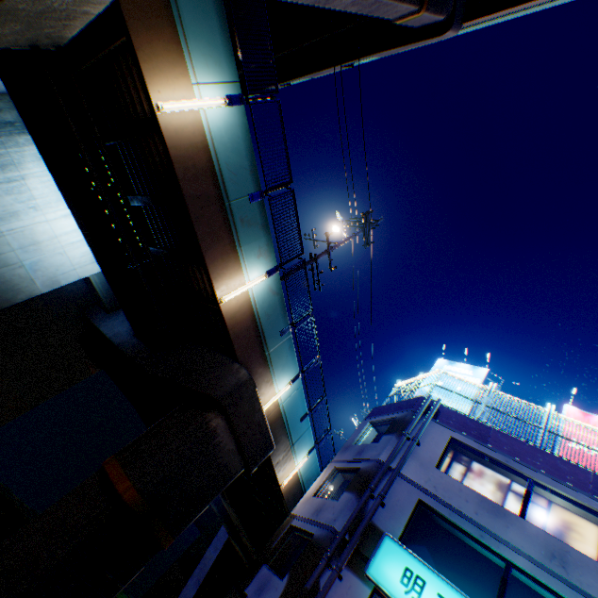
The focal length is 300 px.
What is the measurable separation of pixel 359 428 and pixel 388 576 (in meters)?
7.18

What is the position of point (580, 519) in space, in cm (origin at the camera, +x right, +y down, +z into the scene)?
(920, 720, 987)

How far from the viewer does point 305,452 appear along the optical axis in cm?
1515

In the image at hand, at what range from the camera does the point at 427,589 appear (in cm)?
849

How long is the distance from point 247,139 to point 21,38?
17.3ft

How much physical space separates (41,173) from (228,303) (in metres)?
9.99

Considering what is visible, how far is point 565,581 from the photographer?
8.27 metres

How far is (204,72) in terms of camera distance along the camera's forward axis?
24.0ft

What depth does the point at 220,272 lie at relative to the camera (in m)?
9.04

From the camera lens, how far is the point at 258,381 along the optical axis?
11444 millimetres

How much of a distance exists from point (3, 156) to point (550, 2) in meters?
23.7

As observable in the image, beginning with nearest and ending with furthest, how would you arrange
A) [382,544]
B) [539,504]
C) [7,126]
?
[382,544]
[539,504]
[7,126]

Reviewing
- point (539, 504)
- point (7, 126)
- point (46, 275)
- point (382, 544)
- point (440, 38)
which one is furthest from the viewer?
point (440, 38)

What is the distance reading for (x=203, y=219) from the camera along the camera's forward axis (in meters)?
8.24

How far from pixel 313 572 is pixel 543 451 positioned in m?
9.34

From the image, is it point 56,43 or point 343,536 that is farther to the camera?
point 343,536

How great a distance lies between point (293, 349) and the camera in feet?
41.0

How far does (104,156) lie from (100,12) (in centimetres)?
350

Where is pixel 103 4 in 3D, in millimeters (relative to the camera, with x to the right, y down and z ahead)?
(-3846, -5786, 5924)

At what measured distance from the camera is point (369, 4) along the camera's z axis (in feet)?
34.8

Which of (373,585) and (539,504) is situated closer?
(373,585)

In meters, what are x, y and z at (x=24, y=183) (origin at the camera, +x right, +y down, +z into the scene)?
(-10.80, -4.53, 11.84)
